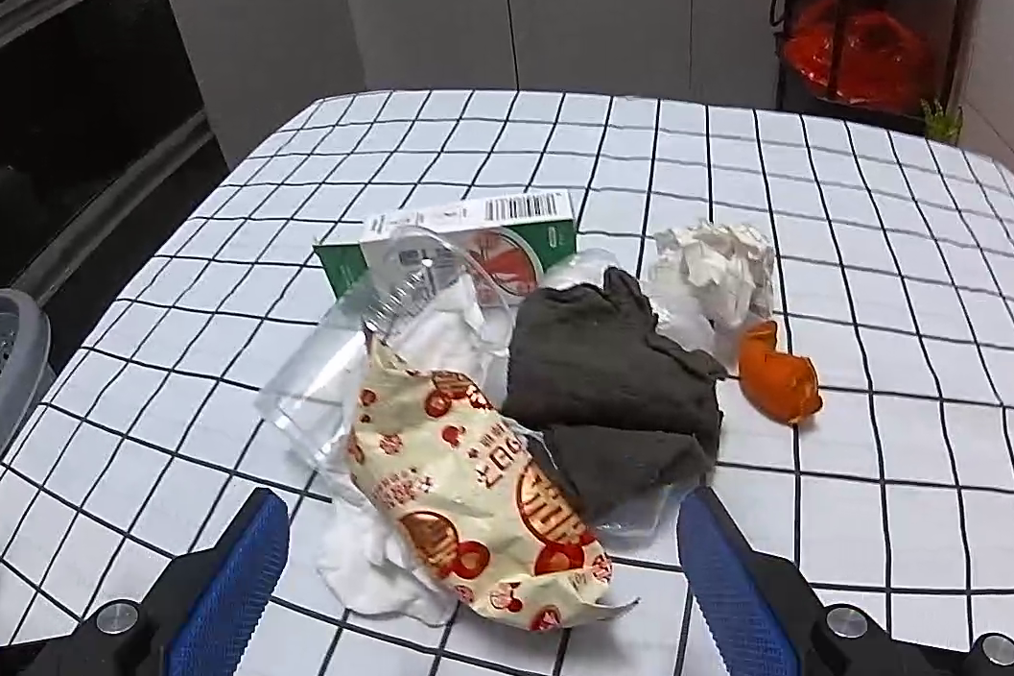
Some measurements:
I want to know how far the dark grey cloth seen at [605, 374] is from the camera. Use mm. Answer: 200 mm
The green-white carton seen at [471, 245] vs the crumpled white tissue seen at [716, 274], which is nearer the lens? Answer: the crumpled white tissue
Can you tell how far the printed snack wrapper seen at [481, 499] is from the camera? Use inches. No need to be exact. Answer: 6 in
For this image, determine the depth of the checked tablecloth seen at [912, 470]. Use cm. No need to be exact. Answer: 20 cm
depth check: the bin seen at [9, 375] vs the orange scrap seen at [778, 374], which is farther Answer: the bin
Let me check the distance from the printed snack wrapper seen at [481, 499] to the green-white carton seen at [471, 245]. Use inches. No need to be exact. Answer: 6 in
